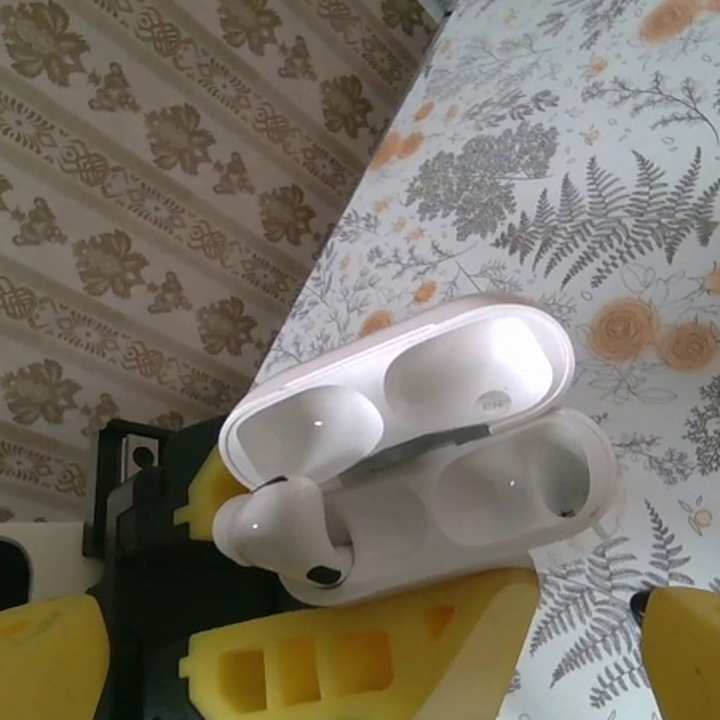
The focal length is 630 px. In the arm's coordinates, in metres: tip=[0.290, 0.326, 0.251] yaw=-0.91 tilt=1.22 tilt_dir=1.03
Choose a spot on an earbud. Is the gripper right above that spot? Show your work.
Earbud: pixel (275, 535)
Going straight down, the gripper lands at: (424, 634)
Offset right in the picture ≈ -0.009 m
Offset up in the picture ≈ 0.012 m
Picture right, in the arm's axes = (cos(yaw), sin(yaw)) = (cos(-0.91), sin(-0.91)) = (0.614, -0.790)
Picture up, in the arm's axes = (-sin(yaw), cos(yaw)) = (0.790, 0.614)
Move = offset right × picture right + offset up × picture up = -0.009 × (0.614, -0.790) + 0.012 × (0.790, 0.614) = (0.004, 0.014) m
Target = tip + move = (0.290, 0.326) + (0.004, 0.014) = (0.294, 0.340) m
Distance to move = √(0.004² + 0.014²) = 0.015 m
Lined up (within 0.02 m)? 0.015 < 0.02, so yes
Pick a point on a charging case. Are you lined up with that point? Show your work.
Charging case: pixel (522, 495)
Going straight down, the gripper lands at: (424, 634)
Offset right in the picture ≈ 0.020 m
Offset up in the picture ≈ 0.017 m
Picture right, in the arm's axes = (cos(yaw), sin(yaw)) = (cos(-0.91), sin(-0.91)) = (0.614, -0.790)
Picture up, in the arm's axes = (-sin(yaw), cos(yaw)) = (0.790, 0.614)
Move = offset right × picture right + offset up × picture up = 0.020 × (0.614, -0.790) + 0.017 × (0.790, 0.614) = (0.026, -0.005) m
Target = tip + move = (0.290, 0.326) + (0.026, -0.005) = (0.316, 0.321) m
Distance to move = √(0.026² + (-0.005)²) = 0.026 m
Lined up (within 0.02 m)? 0.026 ≥ 0.02, so no
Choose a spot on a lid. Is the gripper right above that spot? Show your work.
Lid: pixel (395, 383)
Going straight down, the gripper lands at: (424, 634)
Offset right in the picture ≈ 0.014 m, after correcting for the viewing angle (in raw pixels, the point is left of the landing spot)
Offset up in the picture ≈ 0.031 m
Picture right, in the arm's axes = (cos(yaw), sin(yaw)) = (cos(-0.91), sin(-0.91)) = (0.614, -0.790)
Picture up, in the arm's axes = (-sin(yaw), cos(yaw)) = (0.790, 0.614)
Move = offset right × picture right + offset up × picture up = 0.014 × (0.614, -0.790) + 0.031 × (0.790, 0.614) = (0.033, 0.008) m
Target = tip + move = (0.290, 0.326) + (0.033, 0.008) = (0.323, 0.334) m
Distance to move = √(0.033² + 0.008²) = 0.034 m
Lined up (within 0.02 m)? 0.034 ≥ 0.02, so no
